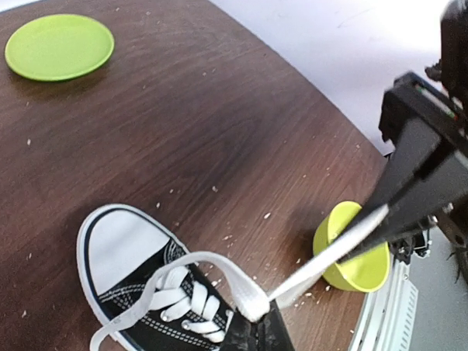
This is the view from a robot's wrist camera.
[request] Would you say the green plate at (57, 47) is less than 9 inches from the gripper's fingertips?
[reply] No
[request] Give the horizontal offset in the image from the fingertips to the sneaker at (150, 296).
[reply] Left by 6.9 centimeters
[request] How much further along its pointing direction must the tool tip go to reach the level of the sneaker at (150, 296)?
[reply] About 3.8 centimeters
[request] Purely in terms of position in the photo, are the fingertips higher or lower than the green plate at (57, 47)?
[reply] Lower
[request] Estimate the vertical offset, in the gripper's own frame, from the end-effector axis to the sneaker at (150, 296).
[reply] Down by 4.7 centimeters
